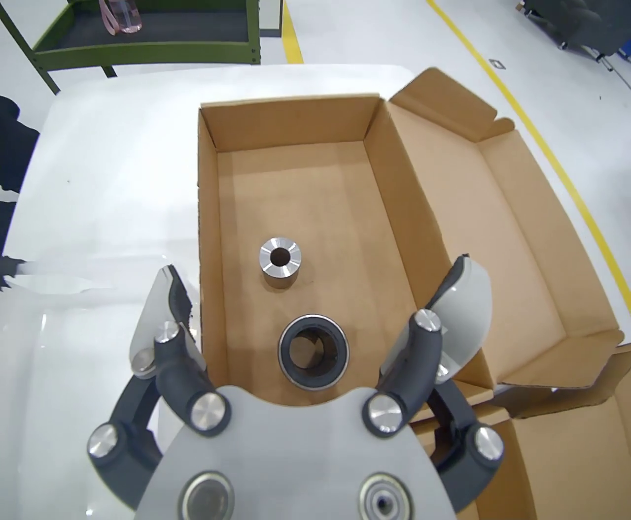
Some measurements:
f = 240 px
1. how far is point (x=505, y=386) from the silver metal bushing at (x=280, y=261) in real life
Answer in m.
0.204
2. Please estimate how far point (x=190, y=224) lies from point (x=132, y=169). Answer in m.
0.115
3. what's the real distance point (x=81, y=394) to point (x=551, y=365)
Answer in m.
0.425
